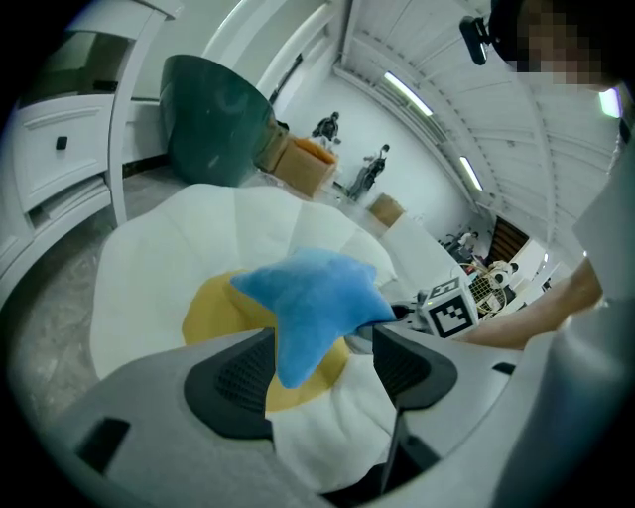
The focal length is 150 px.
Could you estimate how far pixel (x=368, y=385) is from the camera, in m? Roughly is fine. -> 0.29
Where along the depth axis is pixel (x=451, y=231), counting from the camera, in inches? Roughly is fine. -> 182
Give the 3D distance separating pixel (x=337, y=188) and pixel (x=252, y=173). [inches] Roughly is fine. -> 115
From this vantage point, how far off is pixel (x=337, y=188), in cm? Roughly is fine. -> 384
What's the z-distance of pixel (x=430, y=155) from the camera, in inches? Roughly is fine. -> 129
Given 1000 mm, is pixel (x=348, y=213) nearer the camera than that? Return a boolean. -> False
